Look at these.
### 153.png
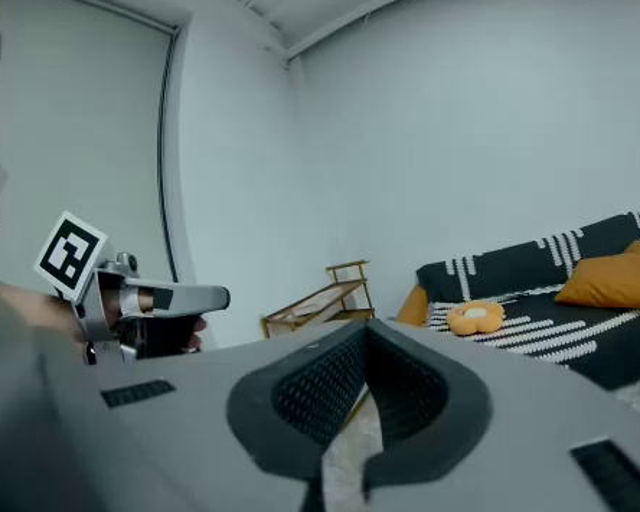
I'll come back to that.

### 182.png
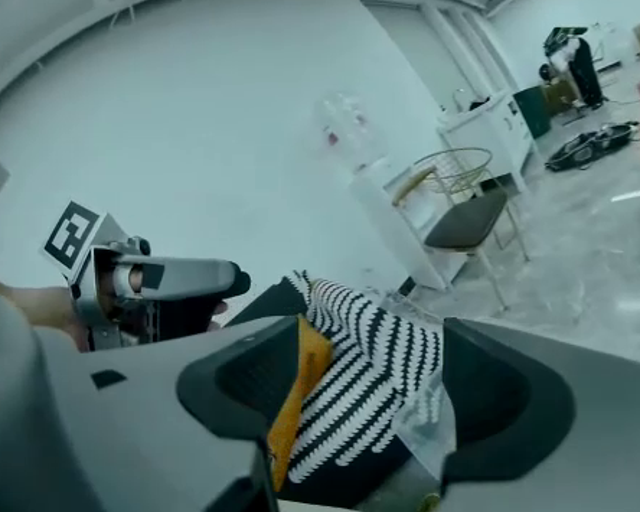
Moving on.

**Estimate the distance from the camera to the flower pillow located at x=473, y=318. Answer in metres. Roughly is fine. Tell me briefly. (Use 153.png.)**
Depth: 0.91 metres.

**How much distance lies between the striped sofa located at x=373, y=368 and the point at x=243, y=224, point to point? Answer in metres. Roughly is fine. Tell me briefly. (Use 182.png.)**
It comes to 0.93 metres.

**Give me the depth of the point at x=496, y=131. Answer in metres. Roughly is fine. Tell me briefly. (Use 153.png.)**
Somewhere near 0.97 metres.

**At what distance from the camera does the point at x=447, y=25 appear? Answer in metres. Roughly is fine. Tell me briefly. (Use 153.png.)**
Estimated at 0.91 metres.

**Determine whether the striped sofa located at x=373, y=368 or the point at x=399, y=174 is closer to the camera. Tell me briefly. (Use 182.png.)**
The striped sofa located at x=373, y=368, I think.

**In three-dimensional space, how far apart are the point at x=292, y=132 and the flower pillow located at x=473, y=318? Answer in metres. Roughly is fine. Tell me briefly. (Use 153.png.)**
About 1.82 metres apart.

